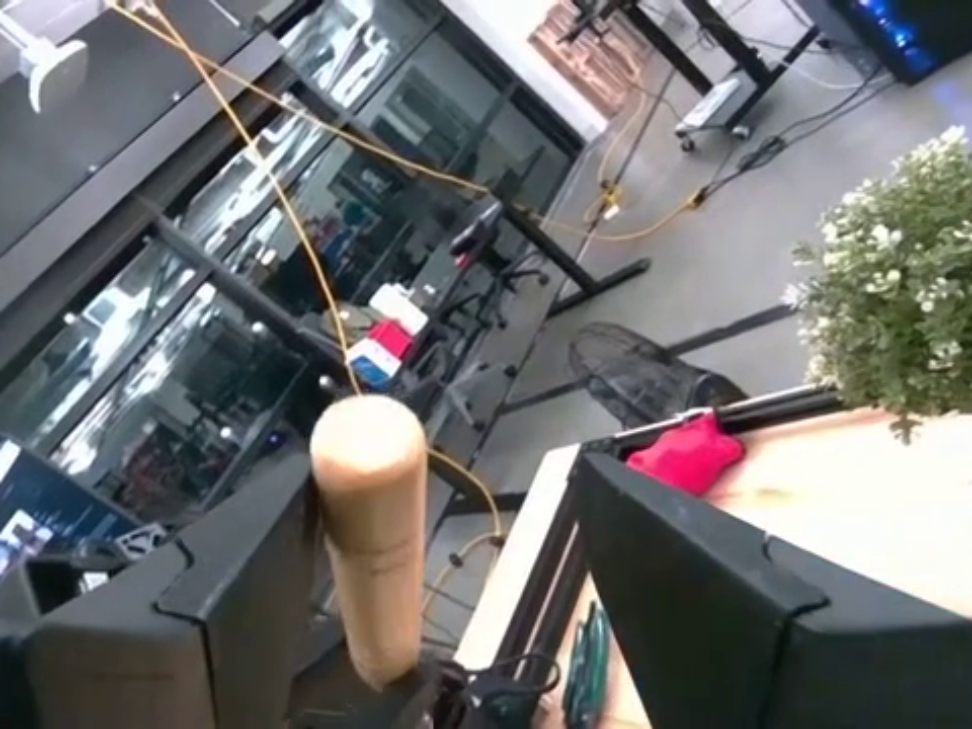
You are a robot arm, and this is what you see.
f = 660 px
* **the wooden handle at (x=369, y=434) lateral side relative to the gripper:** left
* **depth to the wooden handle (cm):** 9
